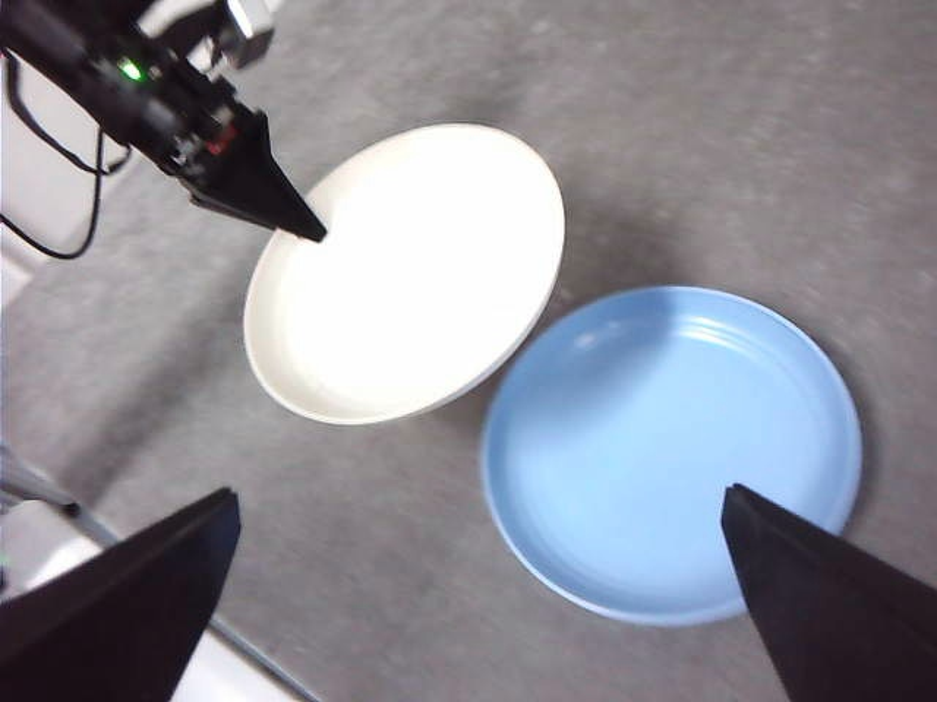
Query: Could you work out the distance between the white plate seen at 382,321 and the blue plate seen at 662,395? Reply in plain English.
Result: Straight-line distance, the white plate seen at 382,321 to the blue plate seen at 662,395: 172 mm.
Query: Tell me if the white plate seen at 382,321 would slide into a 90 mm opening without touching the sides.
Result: No
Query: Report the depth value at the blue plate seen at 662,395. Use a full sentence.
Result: The picture puts the blue plate seen at 662,395 at a depth of 395 mm.
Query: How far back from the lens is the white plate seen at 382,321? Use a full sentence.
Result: The camera sees the white plate seen at 382,321 at a depth of 388 mm.
